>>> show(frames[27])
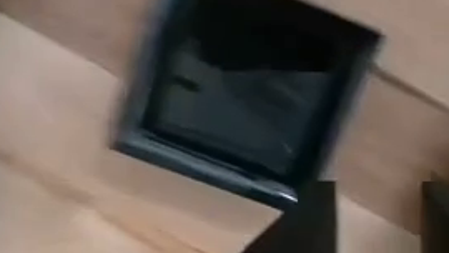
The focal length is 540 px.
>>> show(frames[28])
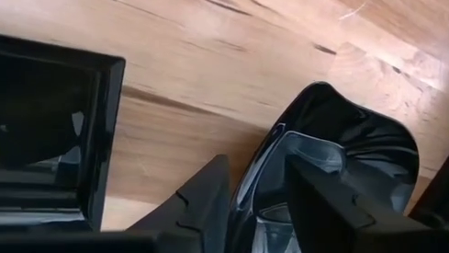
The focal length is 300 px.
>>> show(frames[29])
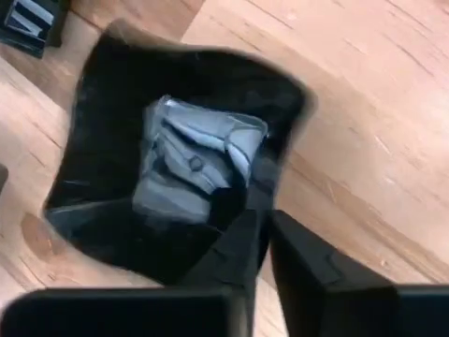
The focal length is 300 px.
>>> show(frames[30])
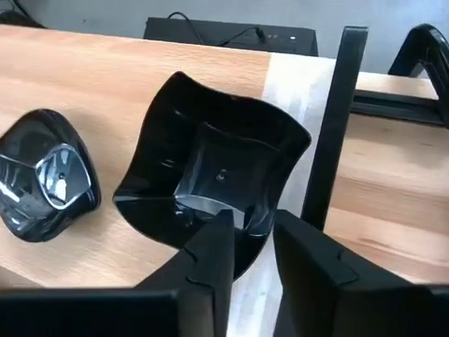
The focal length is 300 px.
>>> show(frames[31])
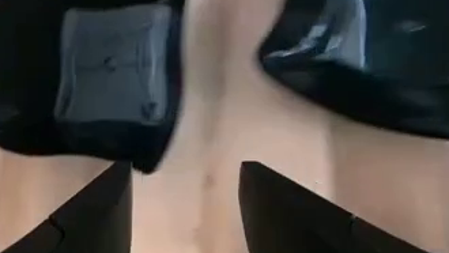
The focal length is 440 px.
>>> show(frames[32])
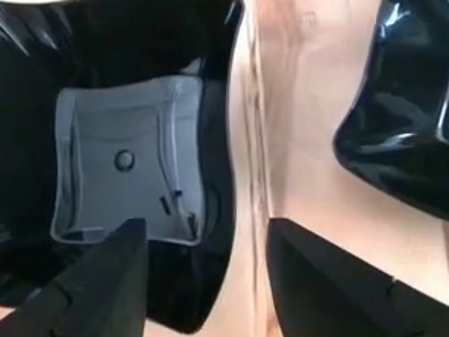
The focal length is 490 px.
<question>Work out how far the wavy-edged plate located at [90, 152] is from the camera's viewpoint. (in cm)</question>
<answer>16.2 cm</answer>
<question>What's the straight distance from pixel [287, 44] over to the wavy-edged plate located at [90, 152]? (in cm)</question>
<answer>7.3 cm</answer>
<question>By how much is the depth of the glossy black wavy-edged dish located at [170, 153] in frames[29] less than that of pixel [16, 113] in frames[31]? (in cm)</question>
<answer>4.5 cm</answer>
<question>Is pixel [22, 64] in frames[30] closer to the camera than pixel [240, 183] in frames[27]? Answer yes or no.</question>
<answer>no</answer>
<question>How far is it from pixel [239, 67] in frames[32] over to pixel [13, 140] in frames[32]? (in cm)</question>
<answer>7.7 cm</answer>
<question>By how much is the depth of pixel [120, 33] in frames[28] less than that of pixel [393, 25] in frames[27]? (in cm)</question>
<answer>5.9 cm</answer>
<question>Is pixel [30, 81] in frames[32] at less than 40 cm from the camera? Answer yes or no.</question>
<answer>yes</answer>
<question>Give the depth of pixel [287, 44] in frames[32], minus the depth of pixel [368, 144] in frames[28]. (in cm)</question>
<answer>2.8 cm</answer>
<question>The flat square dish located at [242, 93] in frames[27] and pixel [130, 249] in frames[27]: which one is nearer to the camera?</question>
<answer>the flat square dish located at [242, 93] in frames[27]</answer>
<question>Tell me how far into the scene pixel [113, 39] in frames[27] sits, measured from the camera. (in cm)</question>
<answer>17.5 cm</answer>
